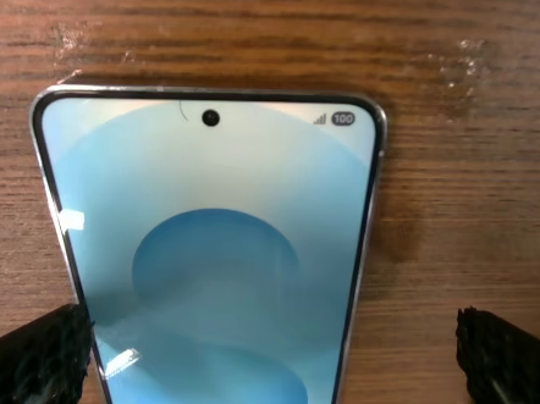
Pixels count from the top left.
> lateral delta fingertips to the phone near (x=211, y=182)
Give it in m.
0.014m left
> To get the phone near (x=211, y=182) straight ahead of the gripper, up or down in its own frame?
up
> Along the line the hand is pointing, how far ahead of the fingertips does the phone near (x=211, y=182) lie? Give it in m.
0.007m
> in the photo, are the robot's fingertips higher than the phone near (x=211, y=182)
no
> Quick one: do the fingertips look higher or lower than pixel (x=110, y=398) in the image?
higher
